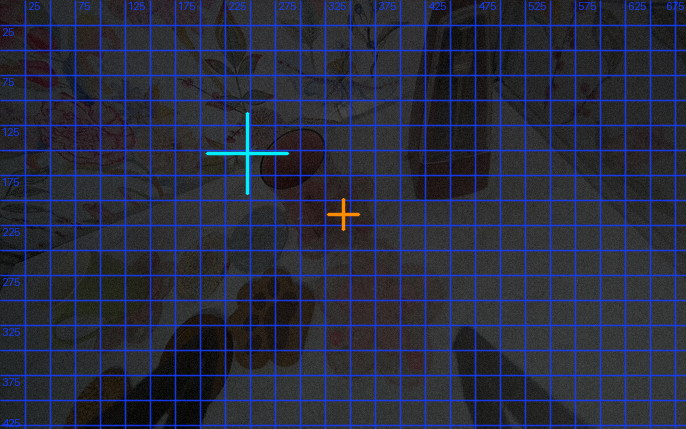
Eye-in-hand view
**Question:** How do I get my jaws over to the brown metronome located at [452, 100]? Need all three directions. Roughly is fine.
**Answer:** Right by 124 mm, up by 65 mm, forward by 199 mm.

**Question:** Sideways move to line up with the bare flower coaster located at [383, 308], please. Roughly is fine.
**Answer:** Right by 62 mm.

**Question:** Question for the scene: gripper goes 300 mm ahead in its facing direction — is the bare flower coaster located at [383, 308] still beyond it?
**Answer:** No.

